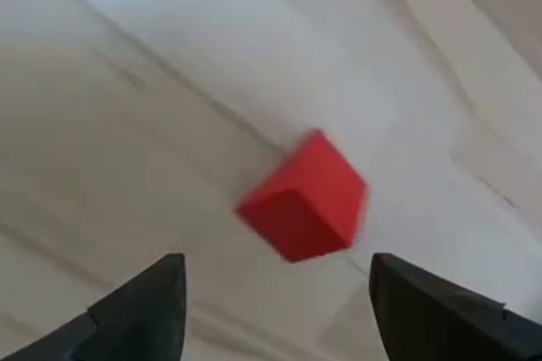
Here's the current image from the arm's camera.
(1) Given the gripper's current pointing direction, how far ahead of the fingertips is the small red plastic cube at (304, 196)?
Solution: 3.6 centimeters
